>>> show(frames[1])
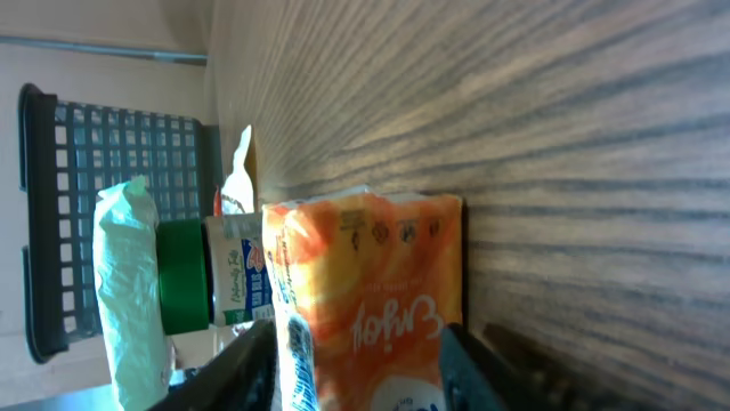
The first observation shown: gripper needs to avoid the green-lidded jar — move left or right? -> right
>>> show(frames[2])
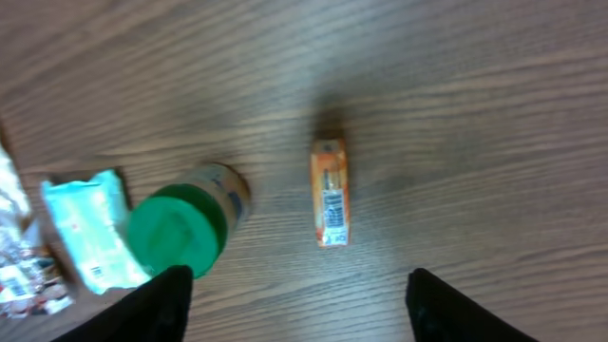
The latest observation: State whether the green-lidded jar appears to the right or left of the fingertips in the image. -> left
